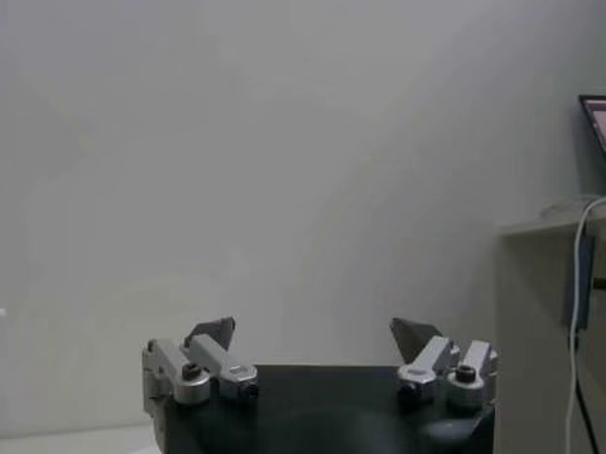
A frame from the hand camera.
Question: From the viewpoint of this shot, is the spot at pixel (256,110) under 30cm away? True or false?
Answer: False

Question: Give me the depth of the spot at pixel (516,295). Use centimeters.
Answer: 83.1cm

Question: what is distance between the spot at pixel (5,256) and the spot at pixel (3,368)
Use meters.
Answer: 0.163m

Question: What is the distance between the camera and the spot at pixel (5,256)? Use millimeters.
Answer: 601mm

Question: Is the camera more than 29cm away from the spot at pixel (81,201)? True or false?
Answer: True

